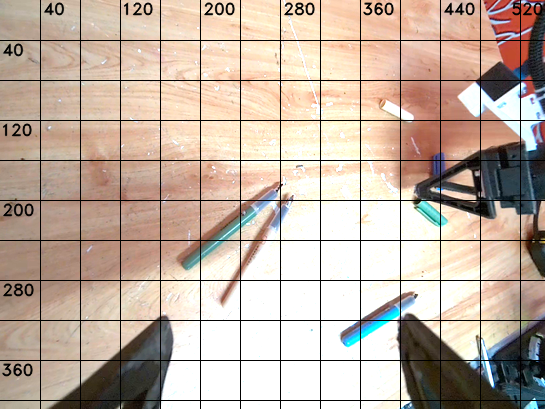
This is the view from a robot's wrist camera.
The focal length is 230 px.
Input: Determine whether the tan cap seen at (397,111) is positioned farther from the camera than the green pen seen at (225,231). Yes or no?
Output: yes
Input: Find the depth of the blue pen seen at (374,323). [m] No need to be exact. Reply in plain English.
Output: The picture puts the blue pen seen at (374,323) at a depth of 0.26m.
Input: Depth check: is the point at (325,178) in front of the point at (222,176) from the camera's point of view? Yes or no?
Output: no
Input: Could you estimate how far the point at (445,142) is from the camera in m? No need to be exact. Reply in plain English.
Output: The distance between the lens and the point at (445,142) is 0.37m.
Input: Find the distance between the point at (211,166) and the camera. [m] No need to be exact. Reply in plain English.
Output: The distance between the lens and the point at (211,166) is 0.24m.
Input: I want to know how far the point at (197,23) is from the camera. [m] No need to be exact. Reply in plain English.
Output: The z-distance from the camera to the point at (197,23) is 0.26m.
